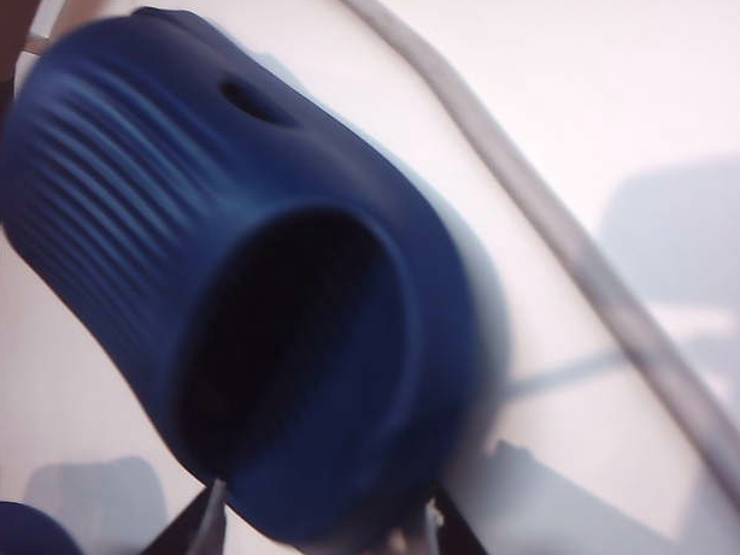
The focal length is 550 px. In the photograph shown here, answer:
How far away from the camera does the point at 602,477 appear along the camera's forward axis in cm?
10.8

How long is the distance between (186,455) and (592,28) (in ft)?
0.49

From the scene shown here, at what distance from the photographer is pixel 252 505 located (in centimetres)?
15.0

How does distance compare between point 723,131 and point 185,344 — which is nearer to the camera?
point 723,131

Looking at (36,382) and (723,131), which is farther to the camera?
(36,382)

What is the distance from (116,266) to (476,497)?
10.4cm

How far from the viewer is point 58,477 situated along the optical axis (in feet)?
1.29

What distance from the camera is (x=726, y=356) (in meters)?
0.09

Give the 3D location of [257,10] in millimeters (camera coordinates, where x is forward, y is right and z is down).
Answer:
(245, -50, -119)

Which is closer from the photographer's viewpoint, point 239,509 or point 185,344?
point 185,344

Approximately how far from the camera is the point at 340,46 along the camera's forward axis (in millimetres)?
192

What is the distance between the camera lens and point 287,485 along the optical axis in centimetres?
14.1

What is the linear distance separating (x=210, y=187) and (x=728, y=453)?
0.12 meters

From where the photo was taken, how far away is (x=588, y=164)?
0.382ft

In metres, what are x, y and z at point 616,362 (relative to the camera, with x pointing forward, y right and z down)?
(0.108, 0.049, 0.017)

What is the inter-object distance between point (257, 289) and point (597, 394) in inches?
3.17

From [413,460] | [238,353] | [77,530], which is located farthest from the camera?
[77,530]

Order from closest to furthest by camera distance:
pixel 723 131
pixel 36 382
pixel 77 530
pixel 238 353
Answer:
pixel 723 131
pixel 238 353
pixel 77 530
pixel 36 382

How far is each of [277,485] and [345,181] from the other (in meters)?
0.08

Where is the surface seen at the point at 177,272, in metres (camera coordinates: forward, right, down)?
(0.129, -0.045, -0.001)

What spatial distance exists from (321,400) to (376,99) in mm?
96

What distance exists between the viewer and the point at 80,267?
0.15 meters

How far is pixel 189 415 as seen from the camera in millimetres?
149
